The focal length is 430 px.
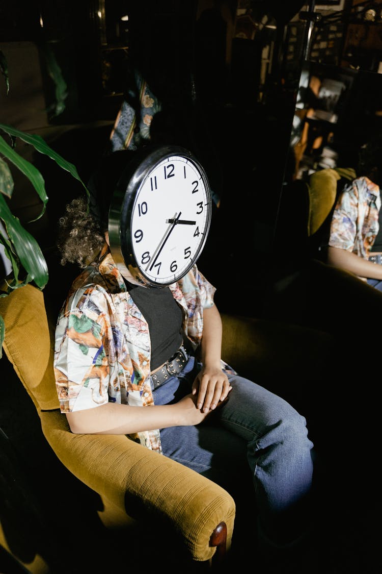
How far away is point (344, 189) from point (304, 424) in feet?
3.66

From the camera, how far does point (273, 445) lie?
46.1 inches

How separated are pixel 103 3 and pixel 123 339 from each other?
1106 millimetres

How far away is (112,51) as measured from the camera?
1.49m

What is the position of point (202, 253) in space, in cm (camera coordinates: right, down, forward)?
(7, -19, 252)

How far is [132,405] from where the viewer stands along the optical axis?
1218 mm

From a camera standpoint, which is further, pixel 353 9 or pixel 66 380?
pixel 353 9

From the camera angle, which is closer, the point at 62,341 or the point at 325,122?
the point at 62,341

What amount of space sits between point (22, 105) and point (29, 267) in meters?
0.85

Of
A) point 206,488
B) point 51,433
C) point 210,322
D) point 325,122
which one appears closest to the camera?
point 206,488

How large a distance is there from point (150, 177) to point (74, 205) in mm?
298

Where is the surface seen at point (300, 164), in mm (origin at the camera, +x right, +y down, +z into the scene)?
(557, -624, 2197)

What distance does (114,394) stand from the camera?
1203mm

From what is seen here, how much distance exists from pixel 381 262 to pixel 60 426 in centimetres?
162

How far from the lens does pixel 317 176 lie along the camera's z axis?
6.64 feet

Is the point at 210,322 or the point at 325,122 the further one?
the point at 325,122

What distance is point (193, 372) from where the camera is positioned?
143 cm

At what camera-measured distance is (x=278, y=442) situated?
1173 millimetres

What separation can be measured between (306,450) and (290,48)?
1.56m

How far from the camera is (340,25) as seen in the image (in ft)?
5.51

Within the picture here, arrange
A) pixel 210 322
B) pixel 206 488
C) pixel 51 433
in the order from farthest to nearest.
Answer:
pixel 210 322 → pixel 51 433 → pixel 206 488

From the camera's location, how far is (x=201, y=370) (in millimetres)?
1371

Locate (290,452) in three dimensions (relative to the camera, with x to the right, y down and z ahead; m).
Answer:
(0.27, 0.45, 1.16)
